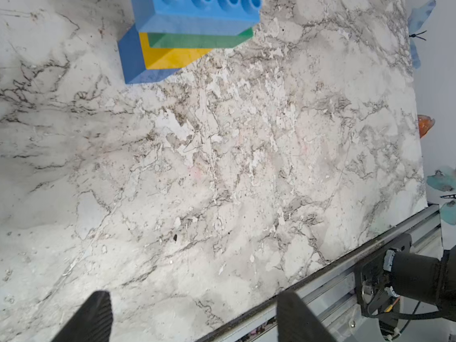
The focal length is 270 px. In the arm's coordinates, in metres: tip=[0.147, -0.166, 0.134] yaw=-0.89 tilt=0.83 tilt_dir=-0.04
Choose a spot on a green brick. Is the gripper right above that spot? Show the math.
Green brick: pixel (162, 41)
Where the gripper would land: (90, 240)
Gap right in the picture ≈ 0.007 m
Gap up in the picture ≈ 0.106 m
Picture right, in the arm's axes = (cos(yaw), sin(yaw)) = (cos(-0.89), sin(-0.89)) = (0.629, -0.777)
Picture up, in the arm's axes = (-sin(yaw), cos(yaw)) = (0.777, 0.629)
Move = gap right × picture right + gap up × picture up = 0.007 × (0.629, -0.777) + 0.106 × (0.777, 0.629) = (0.087, 0.061) m
Target = tip + move = (0.147, -0.166) + (0.087, 0.061) = (0.234, -0.105) m
Length of the move = √(0.087² + 0.061²) = 0.106 m
Lined up (within 0.02 m)? 0.106 ≥ 0.02, so no
